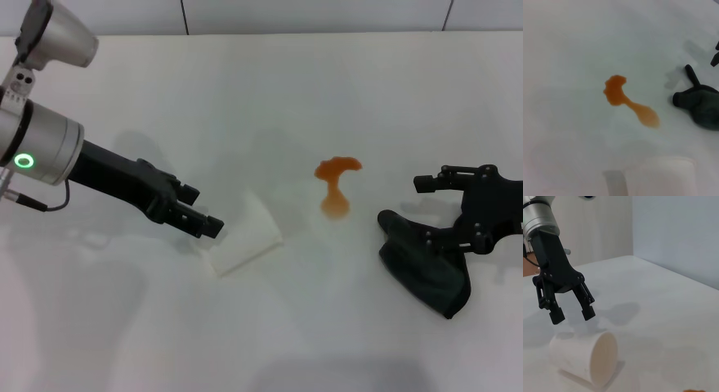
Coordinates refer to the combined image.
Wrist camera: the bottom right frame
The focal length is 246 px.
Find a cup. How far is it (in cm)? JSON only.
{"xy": [584, 357], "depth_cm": 31.4}
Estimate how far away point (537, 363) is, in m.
0.400
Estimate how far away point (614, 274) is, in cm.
73.9
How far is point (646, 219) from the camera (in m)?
0.756
